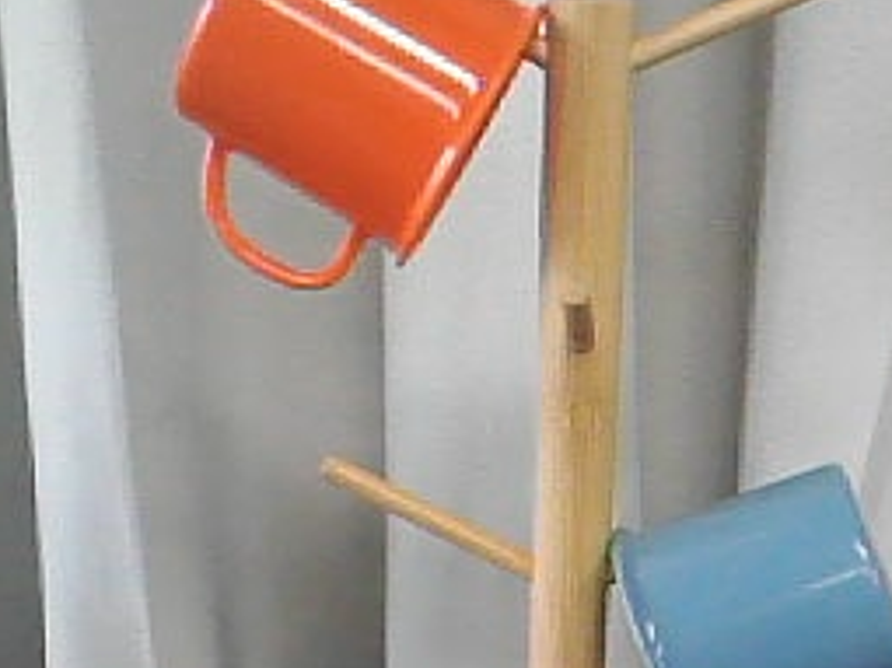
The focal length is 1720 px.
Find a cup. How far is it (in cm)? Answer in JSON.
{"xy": [348, 61], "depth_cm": 41.3}
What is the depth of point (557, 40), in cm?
42.4
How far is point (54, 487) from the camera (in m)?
0.657
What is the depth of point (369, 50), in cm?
41.3
